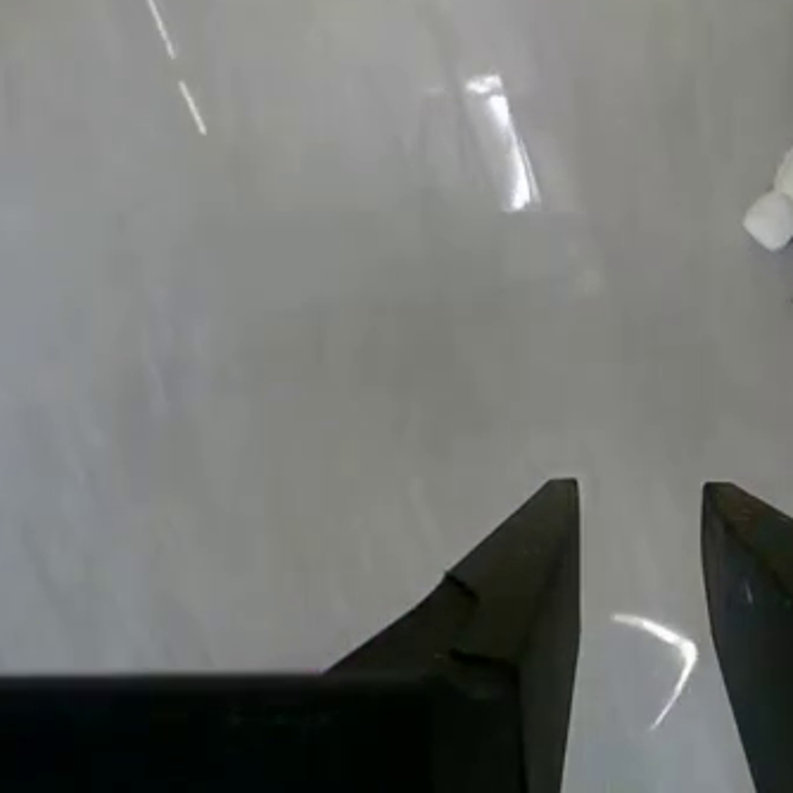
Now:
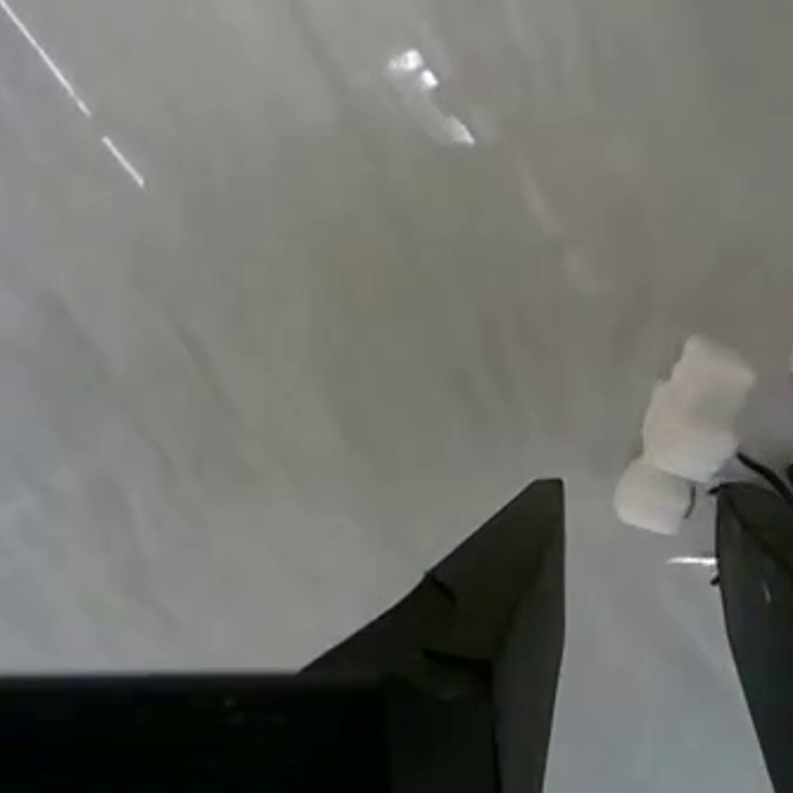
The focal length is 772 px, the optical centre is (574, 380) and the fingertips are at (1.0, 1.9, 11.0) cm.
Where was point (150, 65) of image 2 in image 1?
out of view
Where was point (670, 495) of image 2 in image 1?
[788, 214]
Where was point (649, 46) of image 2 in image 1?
out of view
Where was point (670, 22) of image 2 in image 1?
out of view
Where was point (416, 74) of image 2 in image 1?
out of view
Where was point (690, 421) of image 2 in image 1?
out of view
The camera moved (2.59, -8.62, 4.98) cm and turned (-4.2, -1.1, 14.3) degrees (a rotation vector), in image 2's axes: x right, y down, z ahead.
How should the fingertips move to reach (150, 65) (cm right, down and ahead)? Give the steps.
In image 1: out of view, so can't triangulate
Estimated depth ≈ 11.4 cm
Right of the camera = (x - centre x) × depth / focal length = (150 - 574) × 11.4 / 772 = -6.3 cm
Down from the camera = (y - centre y) × depth / focal length = (65 - 380) × 11.4 / 772 = -4.7 cm
From the fingertips = (right, down, depth) - fingertips = (-6.3, -4.7, 11.4) - (1.0, 1.9, 11.0) = (-7.3, -6.6, 0.4) cm
If I closed now, would that point be between the fingertips? no
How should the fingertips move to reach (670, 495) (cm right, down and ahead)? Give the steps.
In image 1: (788, 214)
Lens distortion: small
Corrected for the turn = (788, 214) rotated by (4.2, 1.1, -14.3) degrees = (752, 102)
Shift in y = 102 - 495 = -393 px
Pixels from centre = 102 - 380 = -278 px
Depth = (focal length × move down - pixels from centre × move ahead) / shift = (772 × (-8.62) - (-278) × 4.98) / (-393) = (-6654.64 - (-1384.44)) / (-393) = -5270.2 / (-393) = 13.4 cm
Right of the camera = (x - centre x) × depth / focal length = (670 - 574) × 13.4 / 772 = 1.7 cm
Down from the camera = (y - centre y) × depth / focal length = (495 - 380) × 13.4 / 772 = 2.0 cm
From the fingertips = (right, down, depth) - fingertips = (1.7, 2.0, 13.4) - (1.0, 1.9, 11.0) = (0.7, 0.1, 2.4) cm
If I closed now, would that point be between the fingertips? no
